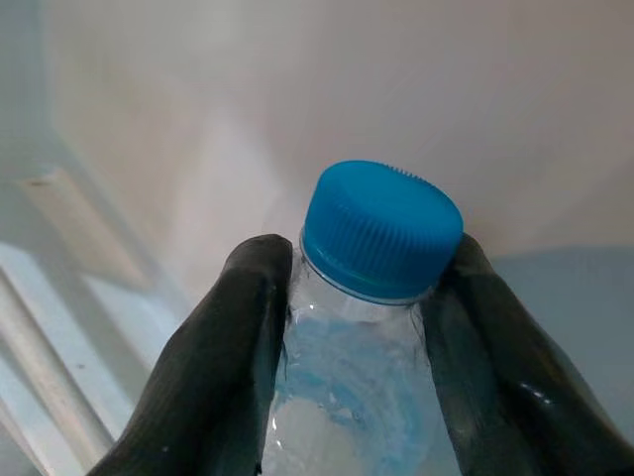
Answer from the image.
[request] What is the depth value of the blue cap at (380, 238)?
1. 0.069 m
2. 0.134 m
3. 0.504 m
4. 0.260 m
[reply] 1
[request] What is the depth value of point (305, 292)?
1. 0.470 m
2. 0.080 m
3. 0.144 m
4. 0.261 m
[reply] 2
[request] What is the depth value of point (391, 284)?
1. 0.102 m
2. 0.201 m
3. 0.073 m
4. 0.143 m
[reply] 3
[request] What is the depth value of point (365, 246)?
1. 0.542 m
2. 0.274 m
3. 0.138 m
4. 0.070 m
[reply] 4
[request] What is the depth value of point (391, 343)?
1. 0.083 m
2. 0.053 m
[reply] 1
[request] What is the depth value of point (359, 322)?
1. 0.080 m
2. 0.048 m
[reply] 1
